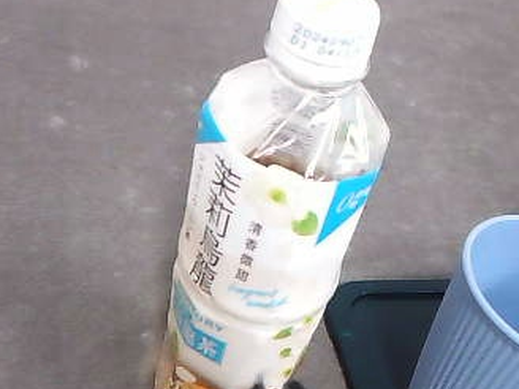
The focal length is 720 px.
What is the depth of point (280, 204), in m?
0.23
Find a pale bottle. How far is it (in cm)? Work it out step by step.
Pixel: (276, 233)
Endpoints: (188, 198), (354, 227)
Size in the image = √((354 − 188)² + (227 − 198)²) = 169 px
Physical size ≈ 6.0 cm
Distance from the camera = focal length × physical size ÷ size in the image = 720 × 6.0 ÷ 169 = 25.6 cm
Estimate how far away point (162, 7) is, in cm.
59.8
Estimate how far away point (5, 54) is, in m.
0.51
